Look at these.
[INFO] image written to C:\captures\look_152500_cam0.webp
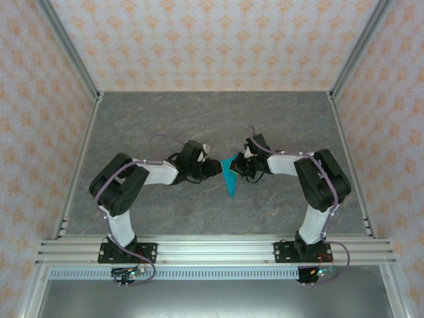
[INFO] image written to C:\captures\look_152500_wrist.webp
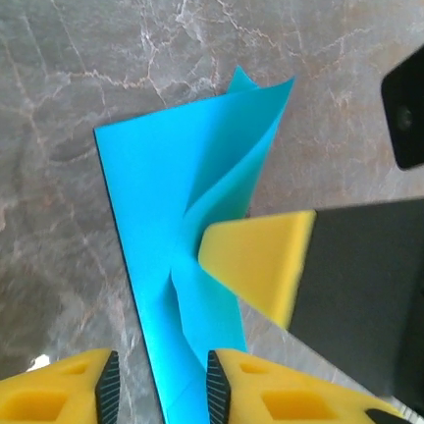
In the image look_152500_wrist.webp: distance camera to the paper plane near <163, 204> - 12cm
